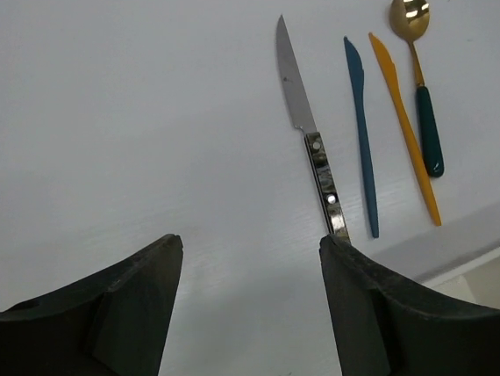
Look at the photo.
- If this photo were rotated 90 degrees clockwise, would the silver knife located at (294, 91) end up above or below the gold spoon located at (410, 12)?
- Above.
- Suppose the silver knife located at (294, 91) is pushed on its left side, camera view. Does it slide toward the gold spoon located at (410, 12)?
- Yes.
- If only the left half of the picture were blacked out, would the blue knife located at (353, 57) be mostly blacked out too?
- No.
- Printing this photo line by line beginning at the top, would the gold spoon located at (410, 12) start printing later than the silver knife located at (294, 91)?
- No.
